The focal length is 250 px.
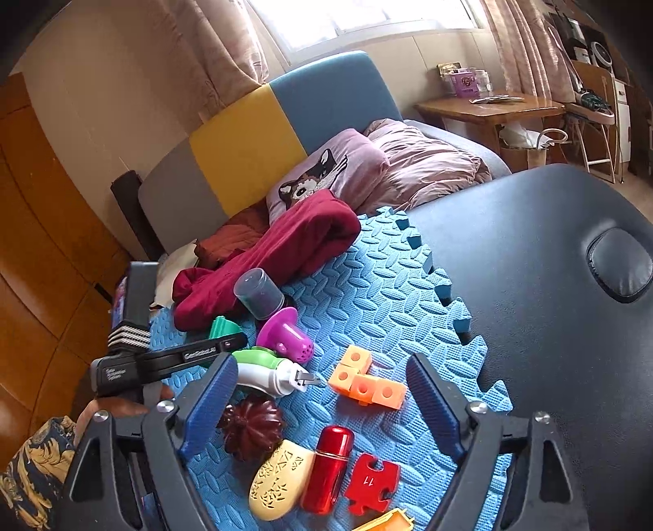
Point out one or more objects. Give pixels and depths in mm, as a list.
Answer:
- cream patterned case (280, 484): 139 mm
- red cylinder (329, 470): 140 mm
- dark red fluted mould (253, 427): 173 mm

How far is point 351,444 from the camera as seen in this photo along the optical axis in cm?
15.7

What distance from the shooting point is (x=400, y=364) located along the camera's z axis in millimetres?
201

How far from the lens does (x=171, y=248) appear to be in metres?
0.985

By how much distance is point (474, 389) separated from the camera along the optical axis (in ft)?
0.512

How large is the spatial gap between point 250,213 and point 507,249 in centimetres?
78.1

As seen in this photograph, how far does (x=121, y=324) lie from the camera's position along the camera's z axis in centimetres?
14.9

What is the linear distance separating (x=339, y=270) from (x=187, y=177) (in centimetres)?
85.1

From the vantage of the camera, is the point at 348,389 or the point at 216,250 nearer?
the point at 348,389

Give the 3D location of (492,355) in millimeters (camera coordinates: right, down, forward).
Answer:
(145, 59, 169)

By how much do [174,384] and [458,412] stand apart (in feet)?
1.215

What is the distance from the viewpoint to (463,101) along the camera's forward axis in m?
0.691

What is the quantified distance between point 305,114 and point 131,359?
0.865 meters

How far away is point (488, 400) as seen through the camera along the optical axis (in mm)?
144

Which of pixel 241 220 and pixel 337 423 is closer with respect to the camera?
pixel 337 423

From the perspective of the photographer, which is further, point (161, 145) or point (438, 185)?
point (161, 145)

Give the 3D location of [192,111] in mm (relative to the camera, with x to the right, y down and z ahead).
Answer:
(-582, -785, 821)

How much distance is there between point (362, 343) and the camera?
0.234 m
